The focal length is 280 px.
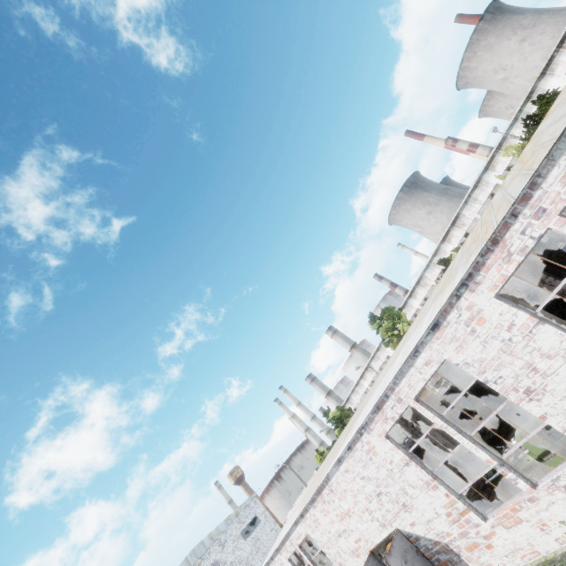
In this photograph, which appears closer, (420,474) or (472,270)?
(472,270)

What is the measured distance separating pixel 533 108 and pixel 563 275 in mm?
25038

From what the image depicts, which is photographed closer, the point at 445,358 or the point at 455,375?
the point at 445,358

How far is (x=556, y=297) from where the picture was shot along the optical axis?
49.1ft

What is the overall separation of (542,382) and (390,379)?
3.54 m

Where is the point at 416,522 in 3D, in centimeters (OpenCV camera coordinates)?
(439, 789, 933)

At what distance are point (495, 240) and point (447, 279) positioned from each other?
3518 millimetres

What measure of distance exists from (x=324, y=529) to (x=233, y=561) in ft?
103

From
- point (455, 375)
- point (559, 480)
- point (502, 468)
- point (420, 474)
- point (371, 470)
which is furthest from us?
point (455, 375)

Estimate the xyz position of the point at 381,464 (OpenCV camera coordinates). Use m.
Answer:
(3.36, 6.20, 9.66)

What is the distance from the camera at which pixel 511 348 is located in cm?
646

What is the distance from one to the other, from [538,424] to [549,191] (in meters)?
6.17

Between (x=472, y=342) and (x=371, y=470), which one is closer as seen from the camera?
(x=472, y=342)

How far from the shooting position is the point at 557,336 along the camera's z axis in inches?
232

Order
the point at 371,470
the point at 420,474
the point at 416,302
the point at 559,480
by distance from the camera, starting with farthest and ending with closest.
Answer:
the point at 416,302
the point at 371,470
the point at 420,474
the point at 559,480

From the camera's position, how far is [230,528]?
36.0 meters

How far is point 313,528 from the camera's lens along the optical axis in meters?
13.1

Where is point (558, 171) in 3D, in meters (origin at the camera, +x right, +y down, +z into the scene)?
(5.16, -2.10, 5.30)

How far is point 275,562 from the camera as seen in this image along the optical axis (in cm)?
1628

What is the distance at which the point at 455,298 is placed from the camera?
6.95 meters

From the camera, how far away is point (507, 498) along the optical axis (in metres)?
8.37

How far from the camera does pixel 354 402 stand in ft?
173

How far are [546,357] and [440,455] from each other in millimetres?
15577
